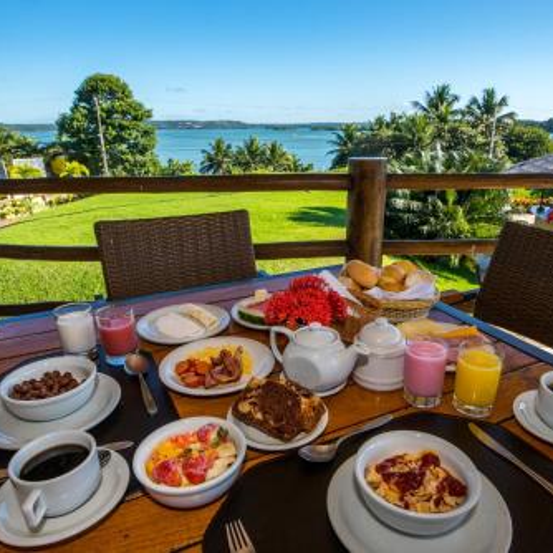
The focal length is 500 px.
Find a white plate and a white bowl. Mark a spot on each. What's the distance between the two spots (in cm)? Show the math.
White plate: pixel (27, 431), depth ≈ 64.6 cm
White bowl: pixel (416, 446), depth ≈ 57.0 cm
Offset across the image ≈ 48.4 cm
Depth offset = 64.6 - 57.0 = 7.6 cm
Total distance = sqrt(offset across the image^2 + depth offset^2) = sqrt(48.4^2 + 7.6^2) = 49.0 cm
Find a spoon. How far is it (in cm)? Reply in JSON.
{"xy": [0, 480], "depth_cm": 56.4}
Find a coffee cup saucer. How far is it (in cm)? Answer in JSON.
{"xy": [57, 525], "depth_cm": 50.1}
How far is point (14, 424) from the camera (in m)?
0.659
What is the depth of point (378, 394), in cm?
74.1
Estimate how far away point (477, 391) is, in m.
0.688
